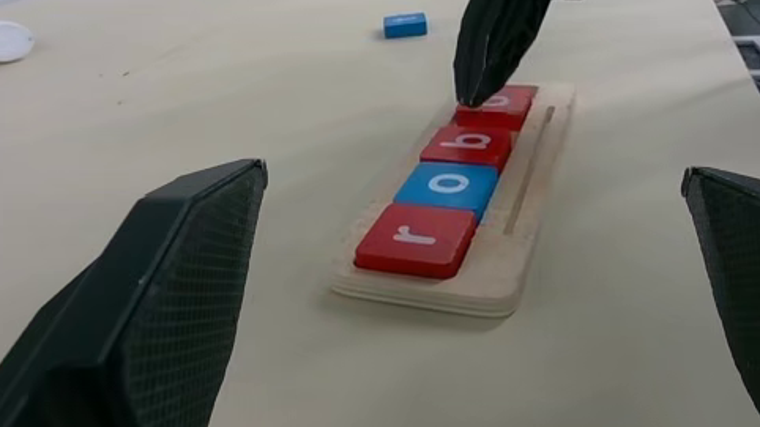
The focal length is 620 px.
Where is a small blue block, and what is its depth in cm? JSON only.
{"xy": [398, 25], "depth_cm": 45.0}
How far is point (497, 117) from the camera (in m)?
0.279
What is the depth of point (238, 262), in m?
0.089
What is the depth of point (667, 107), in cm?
31.4
